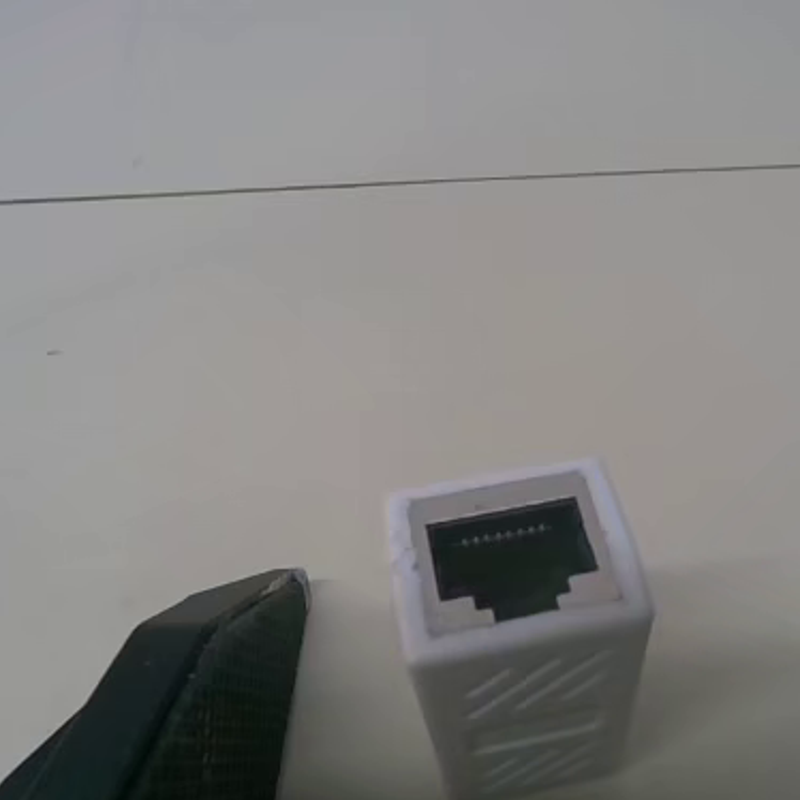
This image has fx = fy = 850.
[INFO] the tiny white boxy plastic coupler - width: 22 mm
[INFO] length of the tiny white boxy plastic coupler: 34 mm
